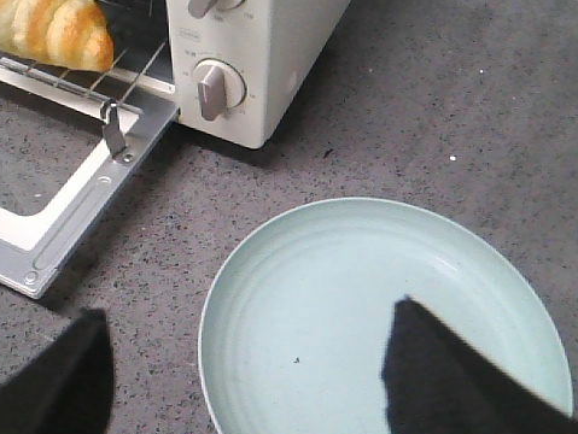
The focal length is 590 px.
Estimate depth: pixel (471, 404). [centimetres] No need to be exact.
8 cm.
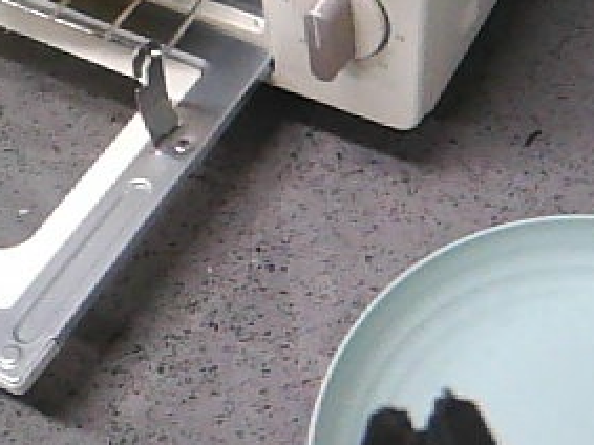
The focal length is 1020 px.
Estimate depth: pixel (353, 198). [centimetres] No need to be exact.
42 cm.
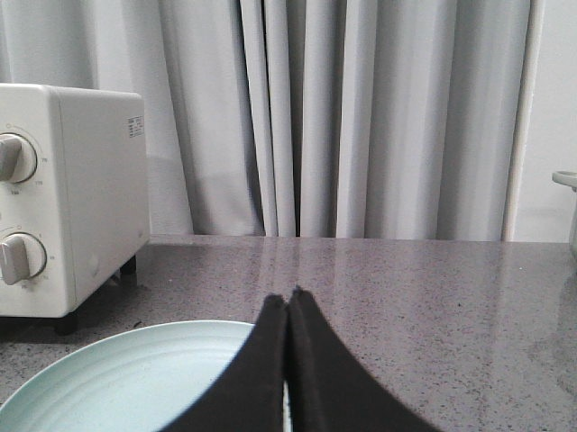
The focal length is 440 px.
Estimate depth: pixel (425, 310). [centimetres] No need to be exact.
44 cm.
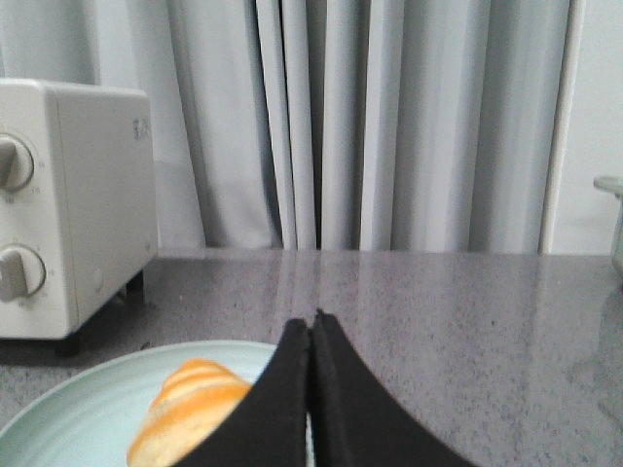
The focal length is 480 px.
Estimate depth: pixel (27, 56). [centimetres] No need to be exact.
62 cm.
